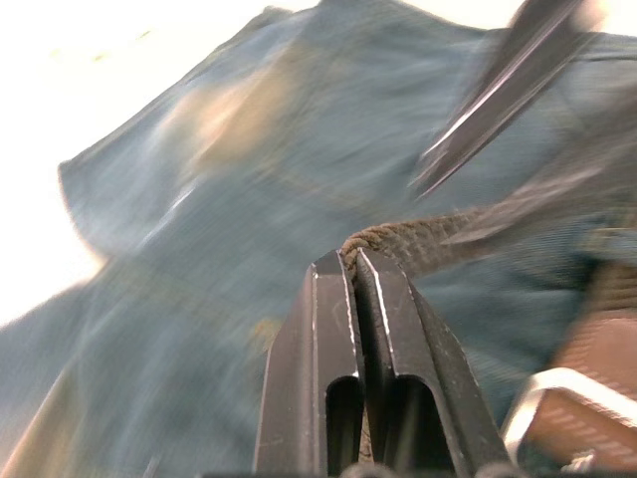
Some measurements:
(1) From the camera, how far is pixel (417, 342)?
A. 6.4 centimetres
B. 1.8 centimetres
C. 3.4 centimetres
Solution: A.
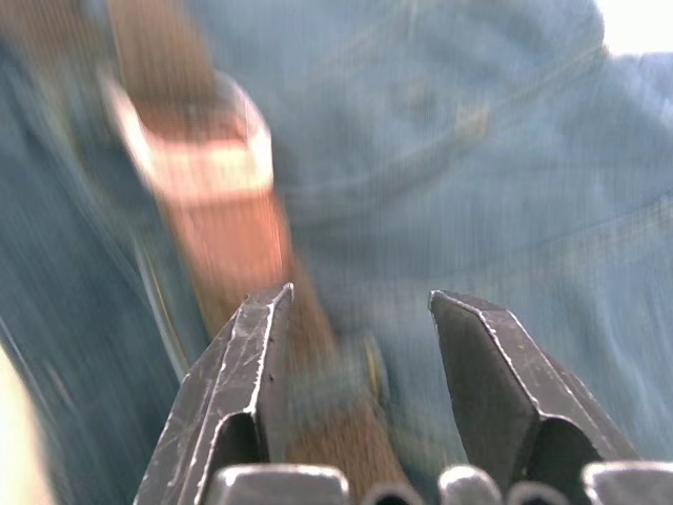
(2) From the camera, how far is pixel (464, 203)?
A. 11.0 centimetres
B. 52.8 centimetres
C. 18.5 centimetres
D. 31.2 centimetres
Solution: C.
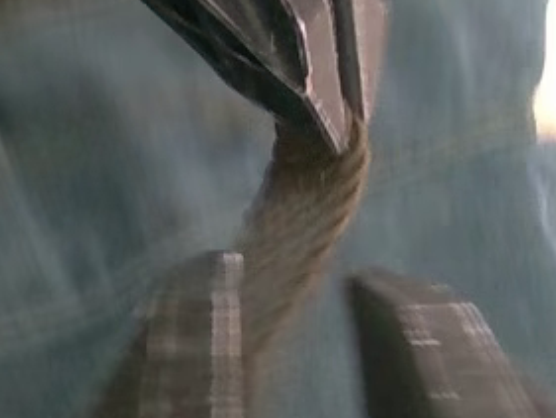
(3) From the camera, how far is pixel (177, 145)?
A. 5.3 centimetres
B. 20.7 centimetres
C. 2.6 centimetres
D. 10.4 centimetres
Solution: B.
